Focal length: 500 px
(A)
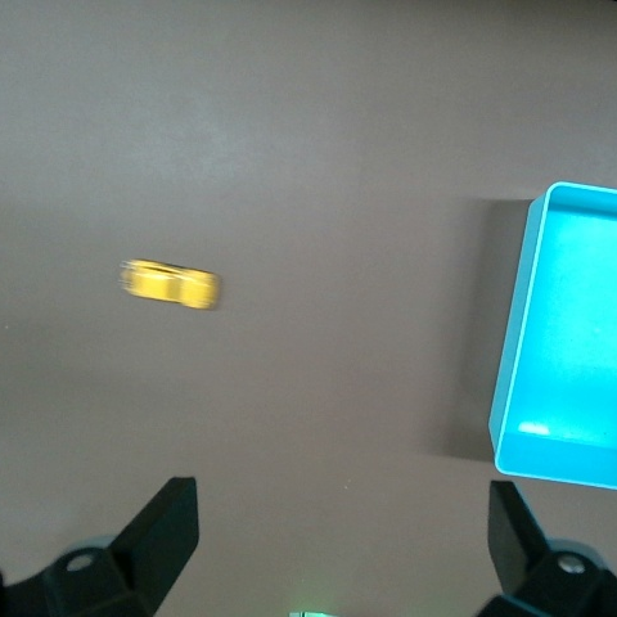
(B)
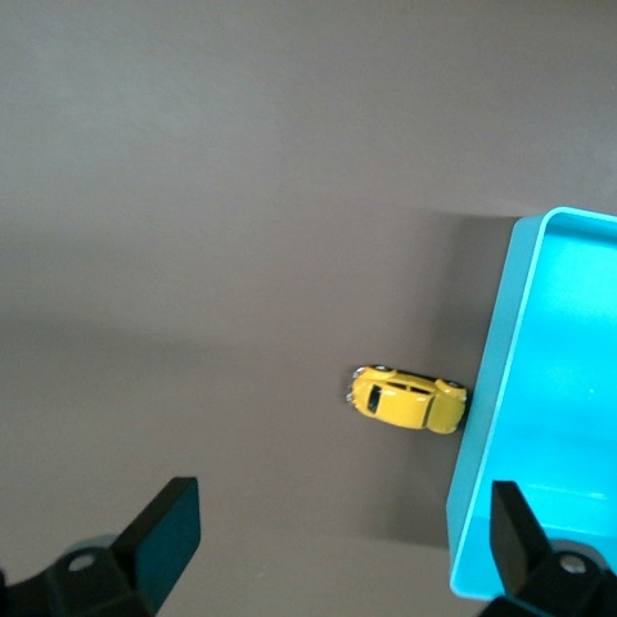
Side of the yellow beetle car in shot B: right.
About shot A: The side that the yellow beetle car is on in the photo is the left.
